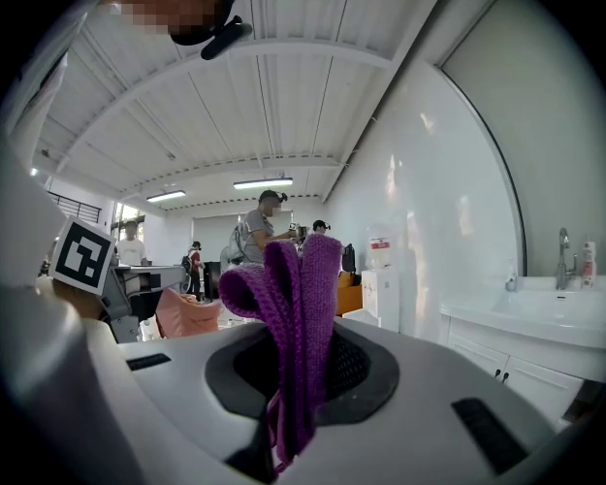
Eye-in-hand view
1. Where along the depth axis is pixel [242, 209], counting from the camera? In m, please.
It's roughly 4.02 m from the lens.
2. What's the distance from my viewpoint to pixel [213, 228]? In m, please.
Pixel [213, 228] sits about 3.92 m away.
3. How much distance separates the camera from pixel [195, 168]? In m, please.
It's 2.38 m away.
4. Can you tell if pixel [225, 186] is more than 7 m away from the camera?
No.
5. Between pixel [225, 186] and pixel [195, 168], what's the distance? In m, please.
I get 0.94 m.
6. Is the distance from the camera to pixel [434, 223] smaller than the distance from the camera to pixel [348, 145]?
Yes.
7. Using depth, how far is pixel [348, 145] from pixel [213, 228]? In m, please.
Estimated: 4.00 m.
